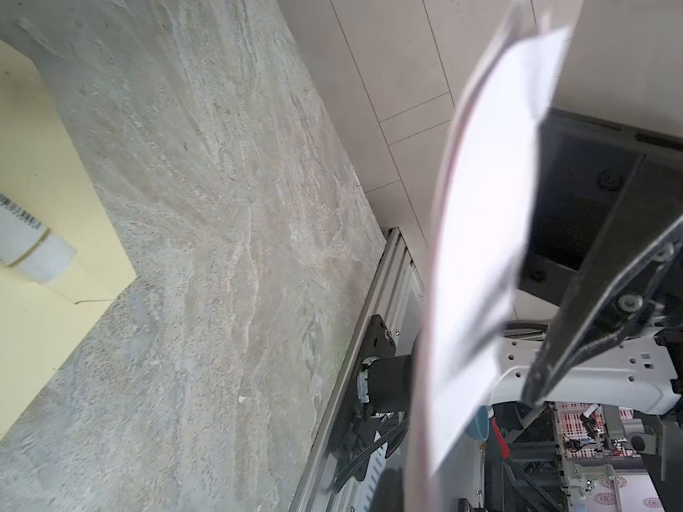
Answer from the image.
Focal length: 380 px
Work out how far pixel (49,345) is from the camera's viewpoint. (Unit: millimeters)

Looks like 226 mm.

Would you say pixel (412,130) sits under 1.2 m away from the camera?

Yes.

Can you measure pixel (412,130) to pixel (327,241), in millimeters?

Around 258 mm.

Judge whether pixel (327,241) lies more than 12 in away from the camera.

Yes.

